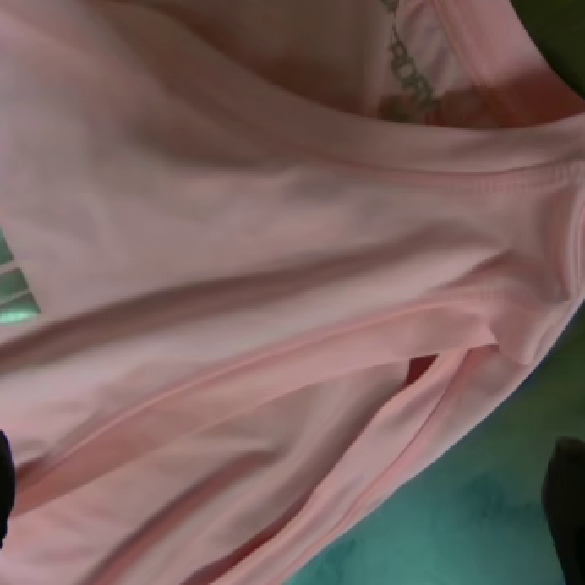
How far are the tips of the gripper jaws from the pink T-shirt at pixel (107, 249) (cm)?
approx 12.9 cm
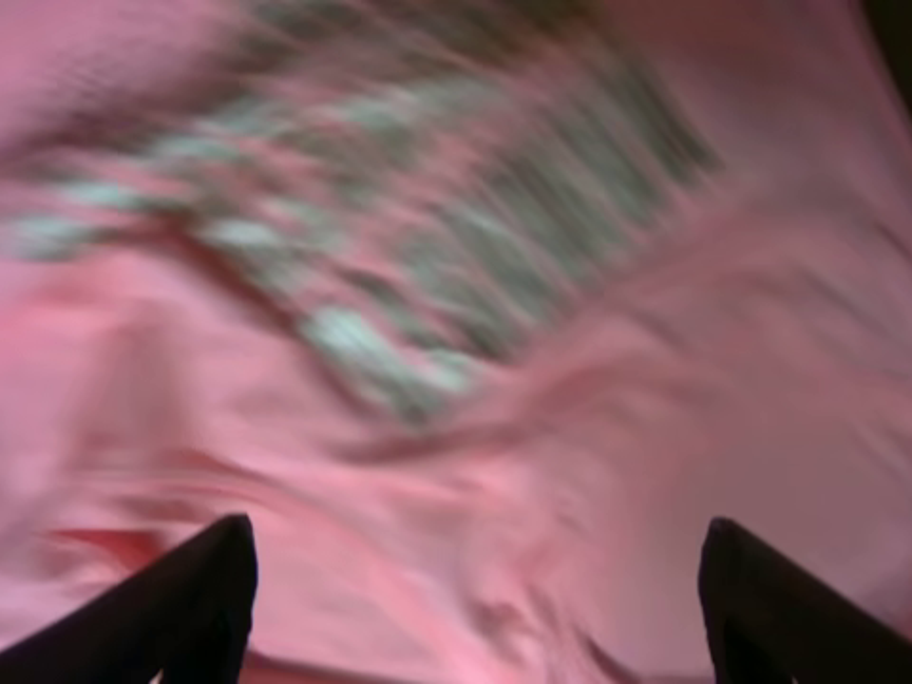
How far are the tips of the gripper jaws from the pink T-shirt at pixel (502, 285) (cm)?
approx 15.6 cm
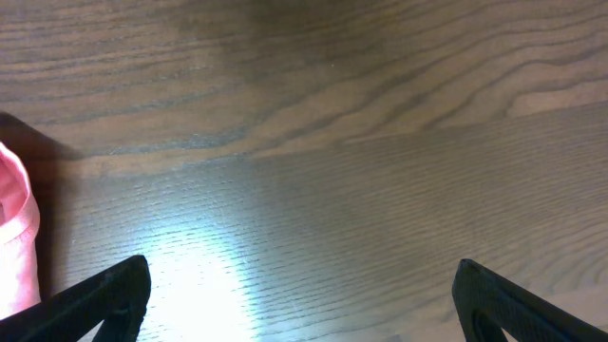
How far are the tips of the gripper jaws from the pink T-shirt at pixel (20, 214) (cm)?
approx 20.5 cm
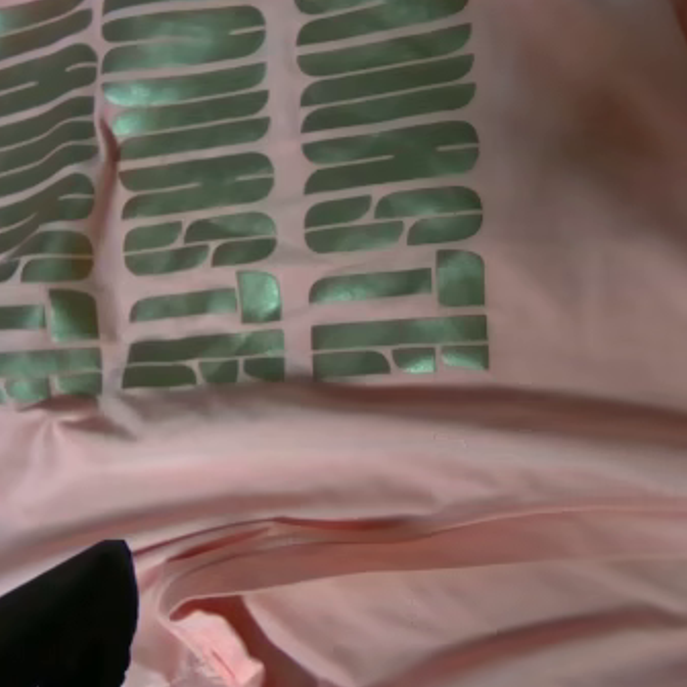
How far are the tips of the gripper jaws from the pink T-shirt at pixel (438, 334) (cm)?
approx 13.9 cm
